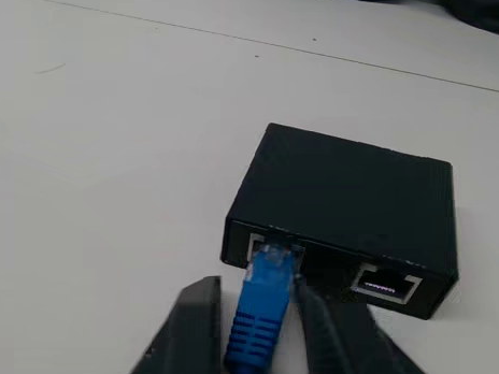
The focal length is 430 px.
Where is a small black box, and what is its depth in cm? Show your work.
Location: (365, 211)
Edges: (238, 192), (455, 245)
Size in the image = √((455 - 238)² + (245 - 192)²) = 223 px
Physical size ≈ 6.0 cm
Distance = focal length × physical size / size in the image = 430 × 6.0 / 223 = 11.6 cm
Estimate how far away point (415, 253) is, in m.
0.102
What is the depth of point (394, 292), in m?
0.103
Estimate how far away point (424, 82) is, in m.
0.223
